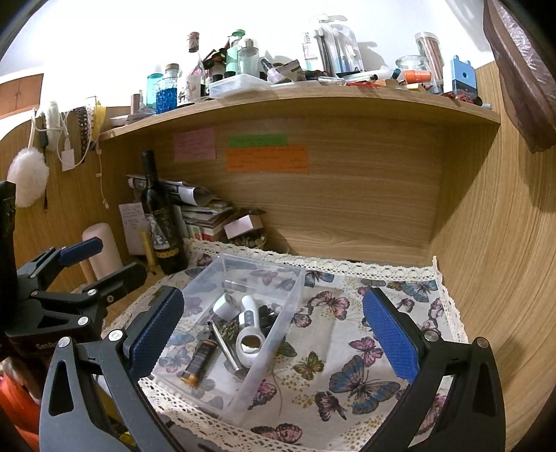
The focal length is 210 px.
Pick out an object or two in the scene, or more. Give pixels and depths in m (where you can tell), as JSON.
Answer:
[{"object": "white plug adapter", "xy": [225, 306], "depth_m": 0.314}, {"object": "metal rod", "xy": [225, 347], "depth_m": 0.266}, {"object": "dark wine bottle", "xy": [161, 215], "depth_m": 0.415}, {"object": "round lens", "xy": [248, 342], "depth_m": 0.254}, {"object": "clear plastic bin", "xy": [278, 323]}, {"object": "cloth", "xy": [364, 347], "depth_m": 0.266}]

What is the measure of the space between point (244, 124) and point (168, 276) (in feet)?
1.330

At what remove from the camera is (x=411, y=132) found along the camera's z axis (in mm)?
350

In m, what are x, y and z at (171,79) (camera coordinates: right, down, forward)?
(-0.192, -0.288, 0.298)

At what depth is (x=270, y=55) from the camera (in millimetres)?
388

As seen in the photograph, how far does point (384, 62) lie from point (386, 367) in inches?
22.83

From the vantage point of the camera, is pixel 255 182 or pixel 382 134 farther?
pixel 255 182

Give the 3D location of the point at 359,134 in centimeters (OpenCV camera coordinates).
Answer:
(18.3, -20.3, 39.4)

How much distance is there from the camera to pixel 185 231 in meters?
0.483

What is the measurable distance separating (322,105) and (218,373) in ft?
1.338

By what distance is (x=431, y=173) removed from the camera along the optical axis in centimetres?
36.7

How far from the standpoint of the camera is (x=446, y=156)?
0.321 m

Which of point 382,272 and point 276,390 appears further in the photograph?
point 382,272

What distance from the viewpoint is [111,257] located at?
39.6 centimetres

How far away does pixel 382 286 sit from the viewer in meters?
0.389

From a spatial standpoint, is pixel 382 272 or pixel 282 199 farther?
pixel 282 199

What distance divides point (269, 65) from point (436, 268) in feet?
1.681

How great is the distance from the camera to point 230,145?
495 millimetres
